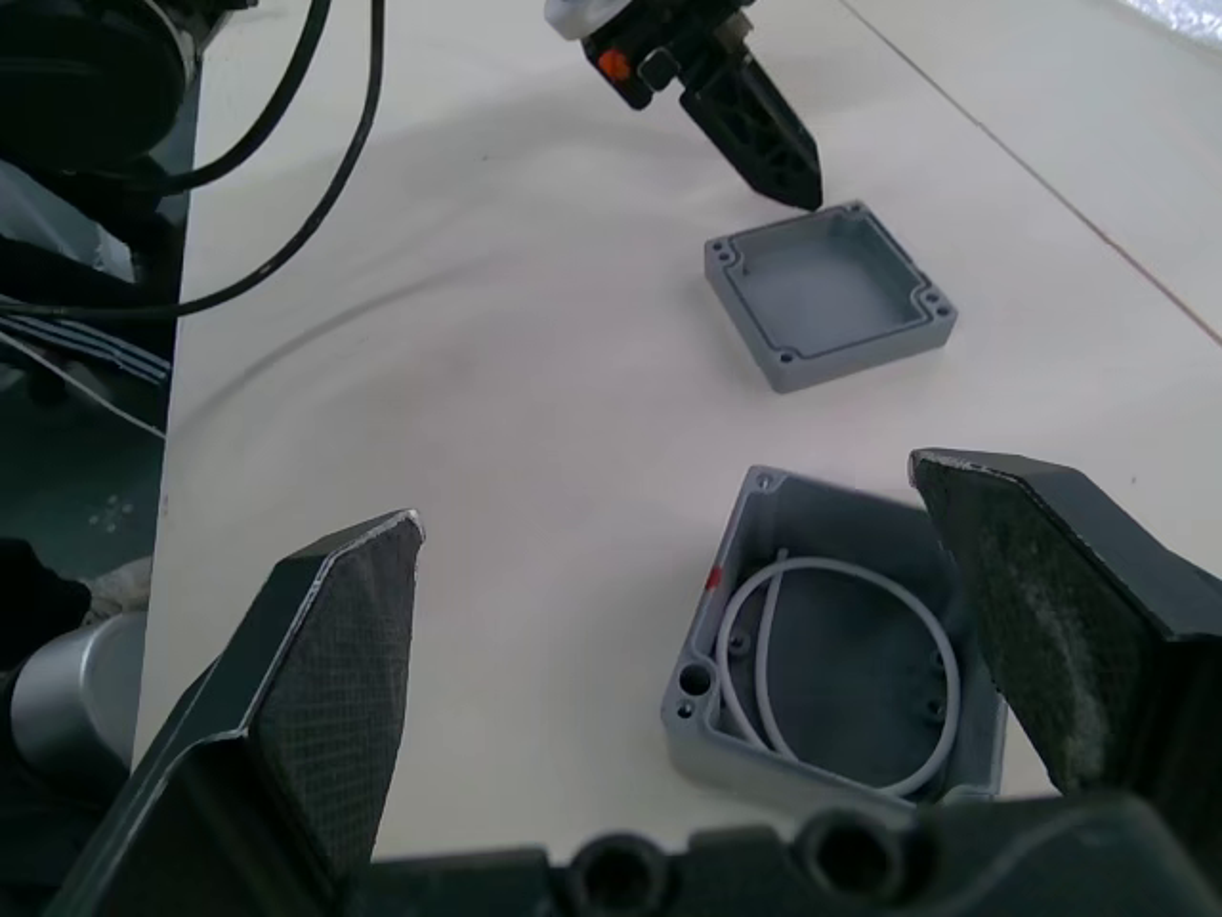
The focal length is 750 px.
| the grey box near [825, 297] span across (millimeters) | 77 |
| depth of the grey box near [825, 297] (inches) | 12 |
